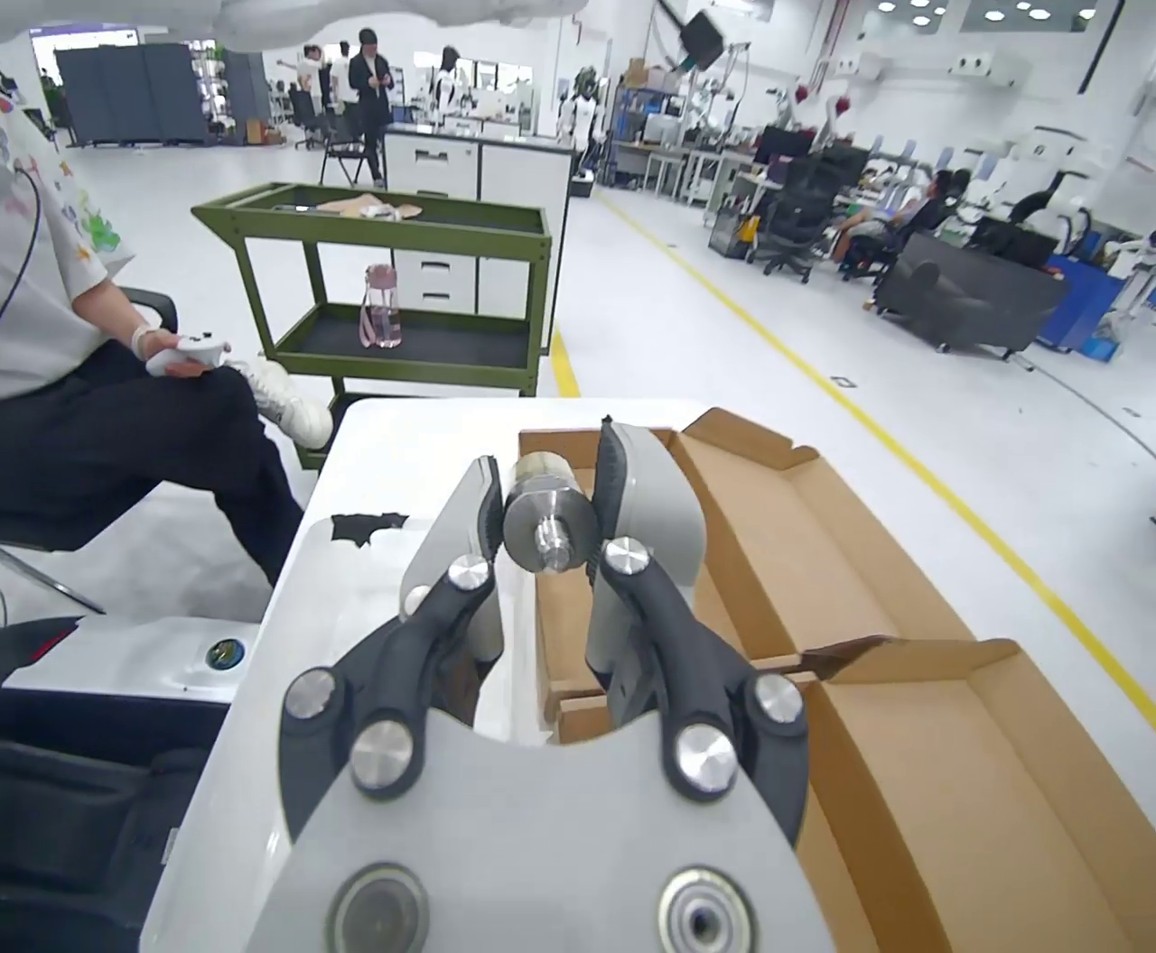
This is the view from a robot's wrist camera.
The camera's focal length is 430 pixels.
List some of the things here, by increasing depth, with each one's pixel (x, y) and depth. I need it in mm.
1. white sneaker: [262, 398], 805 mm
2. pink water bottle: [379, 325], 1164 mm
3. green utility cart: [437, 348], 1185 mm
4. white drawer cabinet: [418, 165], 1528 mm
5. white drawer cabinet: [433, 282], 1878 mm
6. black computer monitor: [1008, 241], 2282 mm
7. black computer monitor: [850, 161], 3185 mm
8. black office chair: [790, 230], 3427 mm
9. black office chair: [866, 255], 3505 mm
10. black computer monitor: [775, 141], 3541 mm
11. black office chair: [343, 141], 3902 mm

